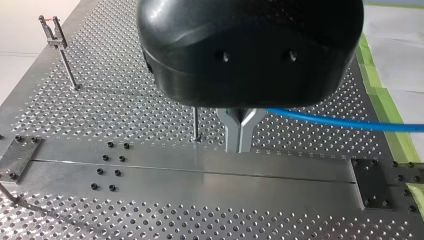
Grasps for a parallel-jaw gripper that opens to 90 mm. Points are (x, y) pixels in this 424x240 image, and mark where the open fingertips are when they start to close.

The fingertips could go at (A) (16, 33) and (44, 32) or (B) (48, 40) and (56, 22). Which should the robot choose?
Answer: B

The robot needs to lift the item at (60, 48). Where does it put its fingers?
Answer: [[39, 36], [66, 26]]

